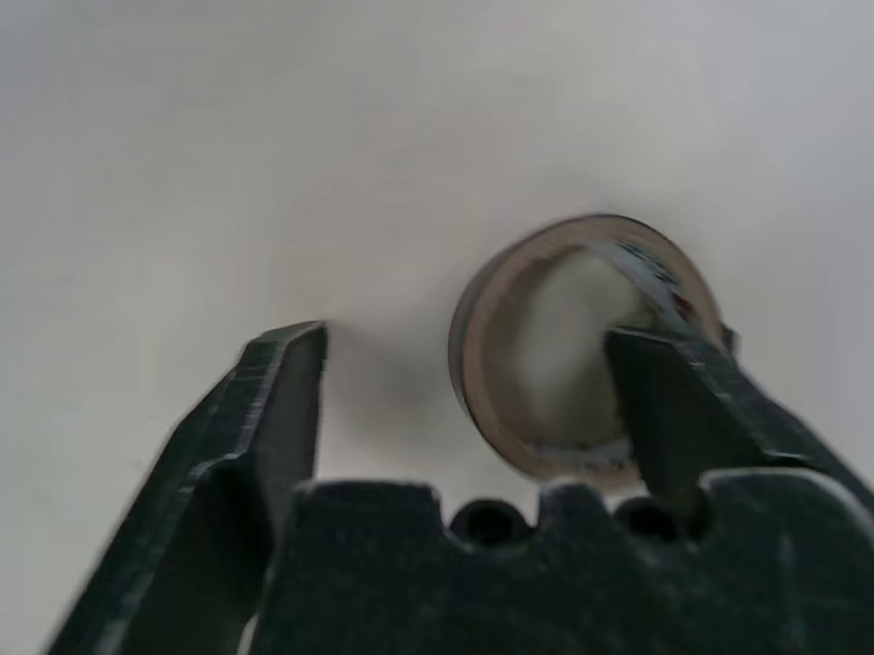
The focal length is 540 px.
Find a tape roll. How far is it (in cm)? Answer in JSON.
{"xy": [556, 429], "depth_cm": 11.0}
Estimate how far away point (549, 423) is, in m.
0.11
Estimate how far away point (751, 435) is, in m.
0.06
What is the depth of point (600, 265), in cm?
11.0
